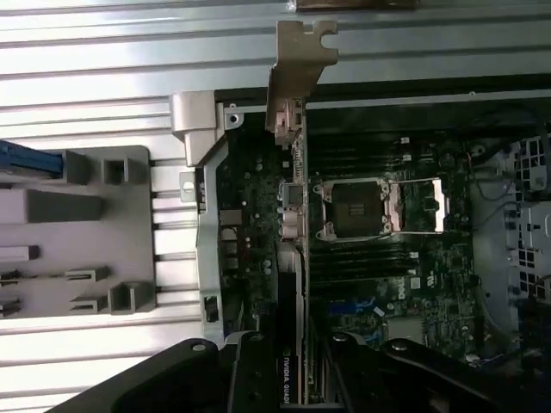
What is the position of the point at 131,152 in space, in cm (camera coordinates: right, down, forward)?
(-18.0, -7.3, 42.5)

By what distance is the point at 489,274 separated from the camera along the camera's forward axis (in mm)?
416

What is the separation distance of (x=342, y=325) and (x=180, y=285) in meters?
0.208

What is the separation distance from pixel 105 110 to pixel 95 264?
19.7 centimetres

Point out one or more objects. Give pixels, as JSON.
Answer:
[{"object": "silver bracket", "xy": [300, 56]}]

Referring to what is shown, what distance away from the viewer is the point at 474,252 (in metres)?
0.416

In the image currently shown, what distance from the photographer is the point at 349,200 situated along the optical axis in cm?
41.4

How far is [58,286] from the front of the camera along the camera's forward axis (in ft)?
1.375

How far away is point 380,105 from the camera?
0.895 ft

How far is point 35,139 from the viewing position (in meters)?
0.433

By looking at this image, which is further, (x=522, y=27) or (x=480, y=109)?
(x=522, y=27)

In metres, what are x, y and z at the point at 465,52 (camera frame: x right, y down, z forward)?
(0.240, -0.199, 0.422)

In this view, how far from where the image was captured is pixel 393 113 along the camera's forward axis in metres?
0.305

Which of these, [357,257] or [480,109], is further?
[357,257]

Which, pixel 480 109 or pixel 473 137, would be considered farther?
pixel 473 137

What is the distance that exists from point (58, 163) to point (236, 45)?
25.3cm

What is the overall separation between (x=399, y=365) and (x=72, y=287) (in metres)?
0.437

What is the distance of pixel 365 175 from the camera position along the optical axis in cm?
41.6
